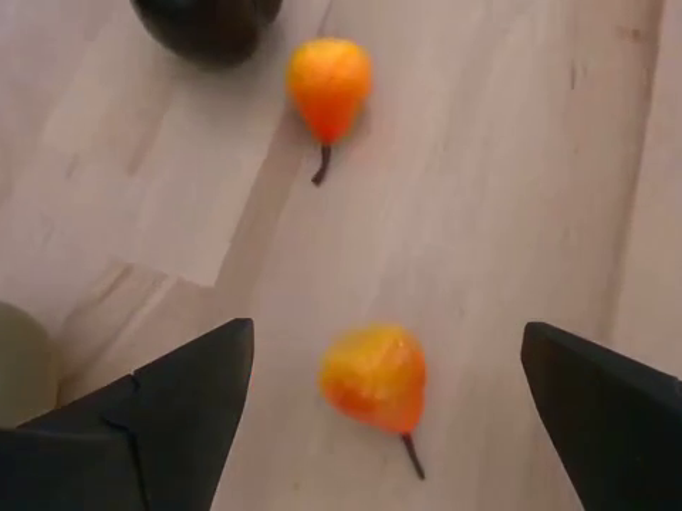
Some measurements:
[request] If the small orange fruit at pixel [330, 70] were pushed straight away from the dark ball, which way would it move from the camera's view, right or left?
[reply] Right
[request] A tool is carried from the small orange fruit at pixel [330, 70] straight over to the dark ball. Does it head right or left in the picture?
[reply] Left
